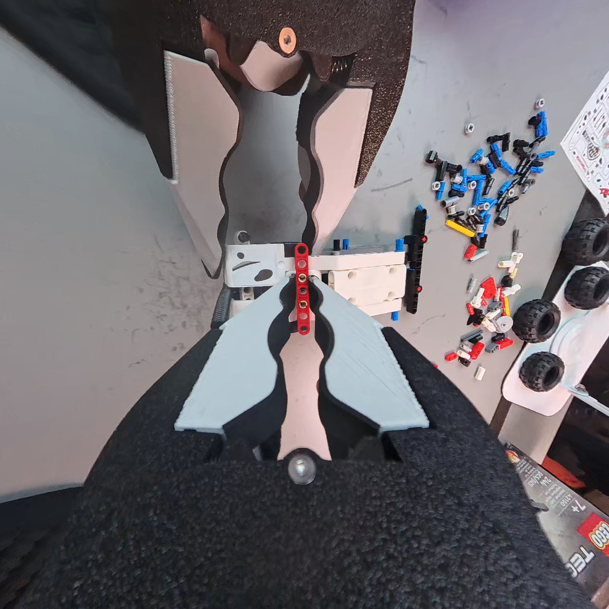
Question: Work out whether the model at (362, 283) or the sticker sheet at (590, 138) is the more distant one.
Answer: the sticker sheet

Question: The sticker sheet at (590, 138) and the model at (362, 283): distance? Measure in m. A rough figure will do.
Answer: 0.36 metres

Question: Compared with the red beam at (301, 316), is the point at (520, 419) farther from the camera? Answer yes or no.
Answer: yes

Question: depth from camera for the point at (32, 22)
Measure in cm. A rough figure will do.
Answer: 13 centimetres

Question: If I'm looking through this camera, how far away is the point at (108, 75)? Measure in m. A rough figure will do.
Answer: 0.15 metres

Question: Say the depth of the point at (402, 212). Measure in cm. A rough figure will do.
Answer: 25 centimetres

